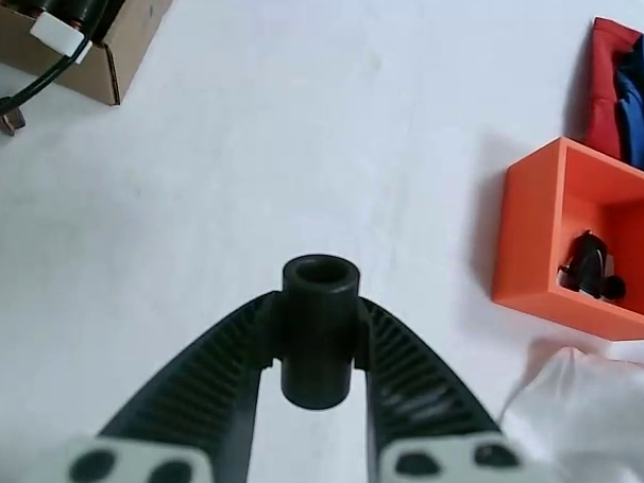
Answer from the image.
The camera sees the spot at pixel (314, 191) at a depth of 28.9 centimetres.
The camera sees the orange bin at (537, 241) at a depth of 28.0 centimetres.
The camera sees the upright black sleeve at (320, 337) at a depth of 12.2 centimetres.
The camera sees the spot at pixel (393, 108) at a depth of 31.8 centimetres.
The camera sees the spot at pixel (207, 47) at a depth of 29.3 centimetres.
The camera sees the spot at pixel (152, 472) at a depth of 7.3 centimetres.
